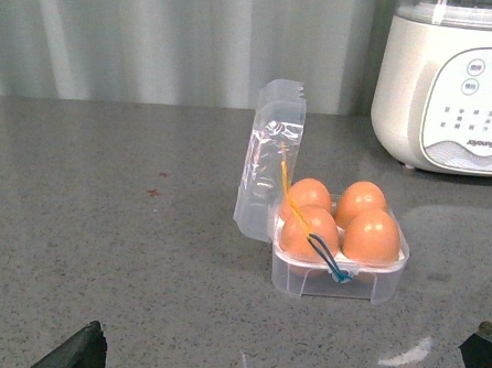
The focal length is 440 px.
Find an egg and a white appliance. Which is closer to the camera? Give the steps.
Egg: pixel (372, 238), depth ≈ 30.5 cm
White appliance: pixel (487, 52), depth ≈ 43.2 cm
Compare the depths: 30.5 < 43.2
Closer: egg
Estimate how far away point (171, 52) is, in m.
0.701
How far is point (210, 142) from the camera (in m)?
0.603
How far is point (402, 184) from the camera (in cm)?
51.0
